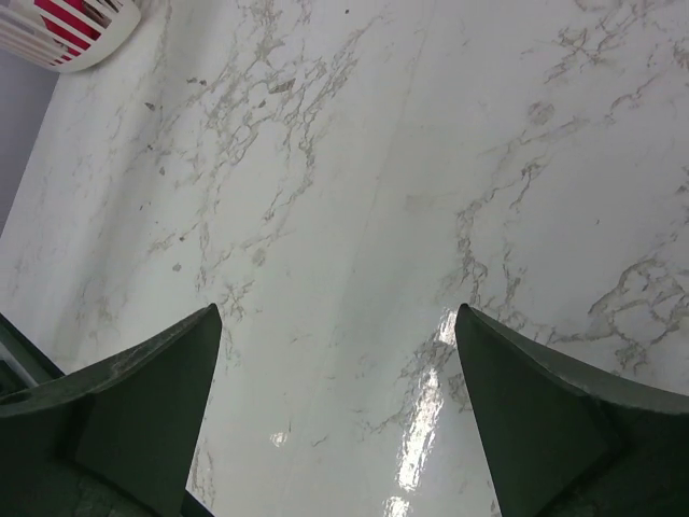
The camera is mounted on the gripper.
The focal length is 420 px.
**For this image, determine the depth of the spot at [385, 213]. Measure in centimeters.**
24.7

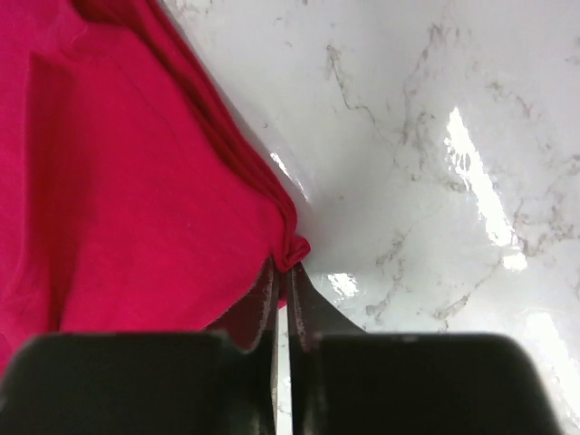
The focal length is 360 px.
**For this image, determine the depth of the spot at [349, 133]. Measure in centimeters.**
12.4

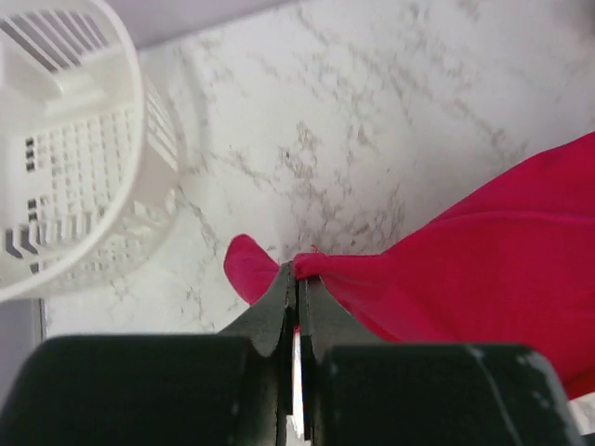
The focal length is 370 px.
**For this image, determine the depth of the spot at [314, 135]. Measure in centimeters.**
53.8

